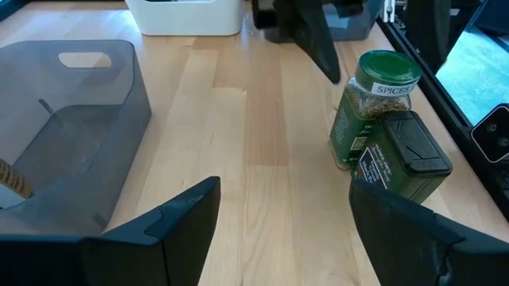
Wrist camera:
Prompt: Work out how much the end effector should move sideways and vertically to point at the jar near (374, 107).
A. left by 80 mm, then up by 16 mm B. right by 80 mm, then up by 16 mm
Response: B.

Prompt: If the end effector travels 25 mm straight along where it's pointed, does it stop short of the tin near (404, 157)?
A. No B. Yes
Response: B.

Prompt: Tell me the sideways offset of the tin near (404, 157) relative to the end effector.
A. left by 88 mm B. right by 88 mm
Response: B.

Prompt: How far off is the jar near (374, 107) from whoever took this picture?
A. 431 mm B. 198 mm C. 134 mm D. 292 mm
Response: B.

